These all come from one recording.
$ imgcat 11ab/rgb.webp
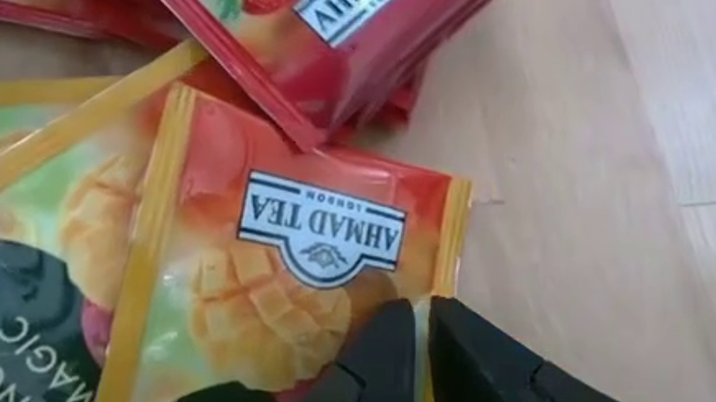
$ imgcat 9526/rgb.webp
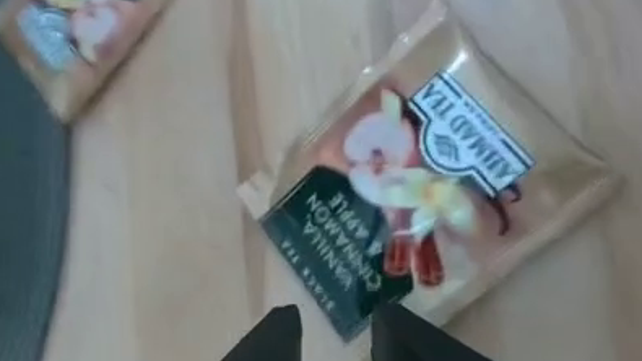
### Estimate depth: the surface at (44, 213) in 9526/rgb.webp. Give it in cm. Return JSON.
{"result_cm": 19.5}

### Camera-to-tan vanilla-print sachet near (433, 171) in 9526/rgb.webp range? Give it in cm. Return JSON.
{"result_cm": 13.4}

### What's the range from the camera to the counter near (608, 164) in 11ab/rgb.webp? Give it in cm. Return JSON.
{"result_cm": 12.6}

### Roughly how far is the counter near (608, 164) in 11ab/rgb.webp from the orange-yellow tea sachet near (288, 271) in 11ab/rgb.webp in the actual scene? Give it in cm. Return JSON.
{"result_cm": 8.2}

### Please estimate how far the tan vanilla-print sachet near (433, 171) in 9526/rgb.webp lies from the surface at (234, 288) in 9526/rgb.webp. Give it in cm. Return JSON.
{"result_cm": 6.8}

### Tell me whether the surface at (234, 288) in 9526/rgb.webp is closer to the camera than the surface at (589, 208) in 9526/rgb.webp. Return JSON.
{"result": false}

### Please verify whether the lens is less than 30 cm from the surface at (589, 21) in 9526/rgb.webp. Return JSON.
{"result": true}

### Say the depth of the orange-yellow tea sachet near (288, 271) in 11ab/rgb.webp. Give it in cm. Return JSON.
{"result_cm": 9.2}

